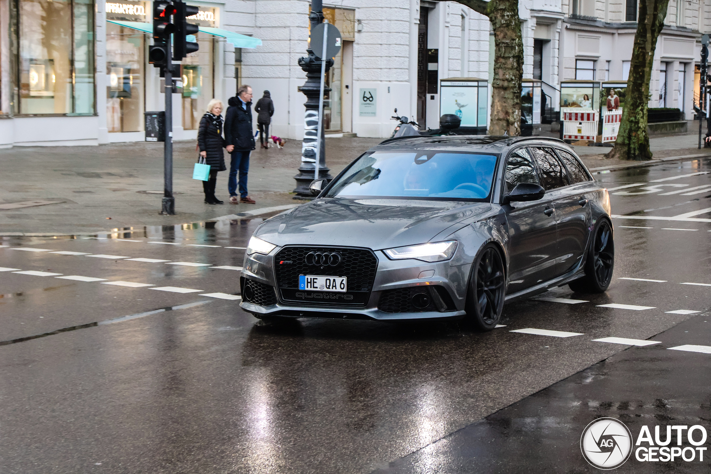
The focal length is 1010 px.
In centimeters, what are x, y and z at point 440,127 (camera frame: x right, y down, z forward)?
(278, -360, 3312)

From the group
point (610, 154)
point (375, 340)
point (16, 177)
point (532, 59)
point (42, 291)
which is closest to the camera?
point (375, 340)

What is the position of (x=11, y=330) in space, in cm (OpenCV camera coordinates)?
(-265, 72, 775)

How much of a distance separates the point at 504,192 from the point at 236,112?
31.6ft

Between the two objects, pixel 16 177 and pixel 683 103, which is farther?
pixel 683 103

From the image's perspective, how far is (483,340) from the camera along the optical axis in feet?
24.3

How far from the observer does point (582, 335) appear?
24.9ft

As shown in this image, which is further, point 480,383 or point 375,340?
point 375,340

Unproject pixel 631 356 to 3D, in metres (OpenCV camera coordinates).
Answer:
(1.89, 0.81, 6.88)

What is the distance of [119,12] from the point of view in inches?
1181

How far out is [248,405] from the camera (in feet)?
18.6

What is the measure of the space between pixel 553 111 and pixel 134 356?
38.0 m

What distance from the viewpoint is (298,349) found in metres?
7.10

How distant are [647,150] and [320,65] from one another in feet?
53.1

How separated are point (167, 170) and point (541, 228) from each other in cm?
872

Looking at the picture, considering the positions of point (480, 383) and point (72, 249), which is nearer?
point (480, 383)

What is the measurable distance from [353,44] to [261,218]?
22632 mm

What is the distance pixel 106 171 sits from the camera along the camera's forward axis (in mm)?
21844

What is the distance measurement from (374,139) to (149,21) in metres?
9.29

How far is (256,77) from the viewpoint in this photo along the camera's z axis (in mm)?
34688

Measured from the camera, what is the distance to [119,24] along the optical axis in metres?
29.6

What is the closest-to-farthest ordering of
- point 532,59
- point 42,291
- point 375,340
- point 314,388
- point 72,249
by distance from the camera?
point 314,388
point 375,340
point 42,291
point 72,249
point 532,59

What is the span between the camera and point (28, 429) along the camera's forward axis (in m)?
5.20
